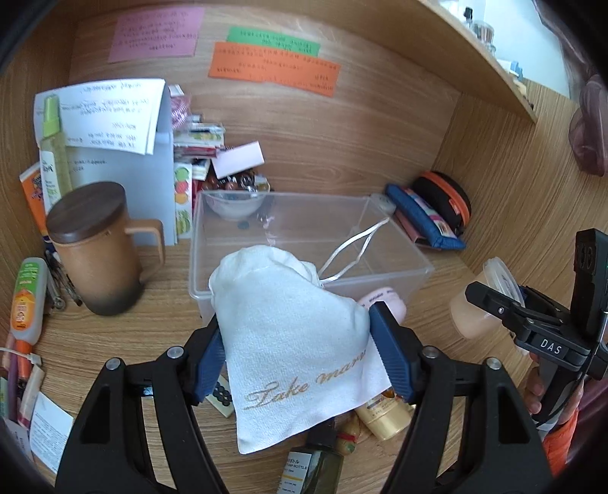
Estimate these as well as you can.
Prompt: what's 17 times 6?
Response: 17 times 6 is 102.

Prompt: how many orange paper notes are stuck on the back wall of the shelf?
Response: there is one orange note on the back wall.

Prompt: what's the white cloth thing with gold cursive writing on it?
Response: it's a white drawstring pouch.

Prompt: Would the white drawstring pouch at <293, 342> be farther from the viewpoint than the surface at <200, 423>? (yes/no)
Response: No.

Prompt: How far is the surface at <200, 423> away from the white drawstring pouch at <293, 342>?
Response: Roughly 13.8 cm.

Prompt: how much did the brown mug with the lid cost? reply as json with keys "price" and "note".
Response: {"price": null, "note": "can't tell the price from the photo"}

